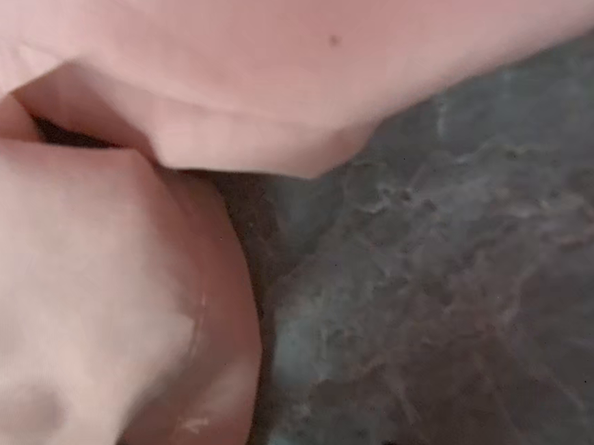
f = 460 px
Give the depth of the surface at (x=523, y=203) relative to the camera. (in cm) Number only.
9.3
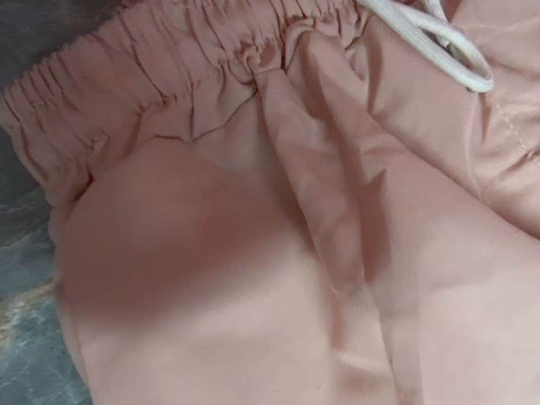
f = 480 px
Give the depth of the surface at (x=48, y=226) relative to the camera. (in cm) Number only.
17.7
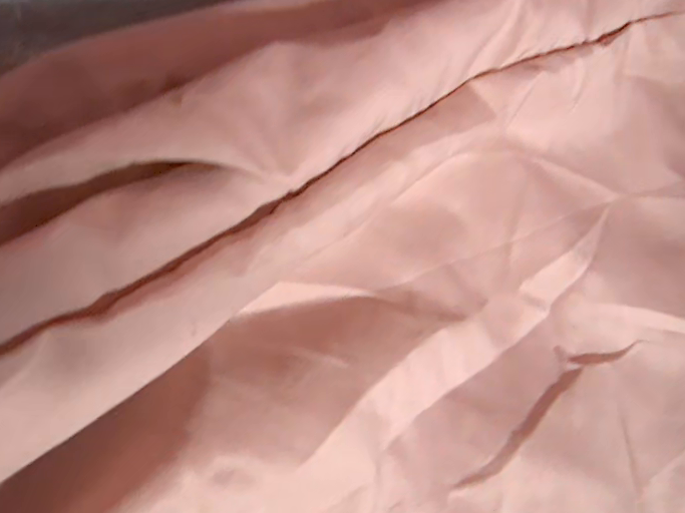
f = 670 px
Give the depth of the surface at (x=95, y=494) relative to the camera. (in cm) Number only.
18.8
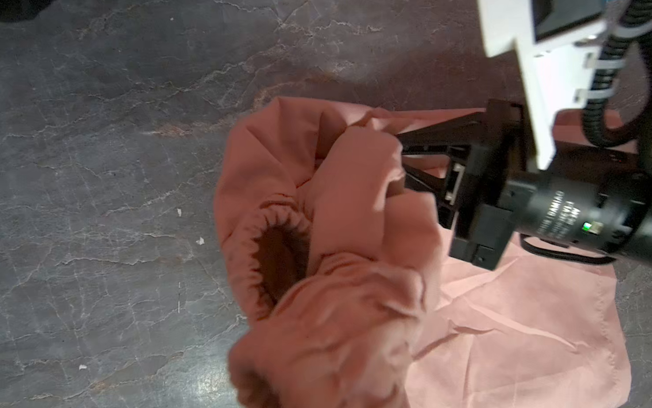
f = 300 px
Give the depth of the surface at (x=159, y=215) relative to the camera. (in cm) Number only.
25.3
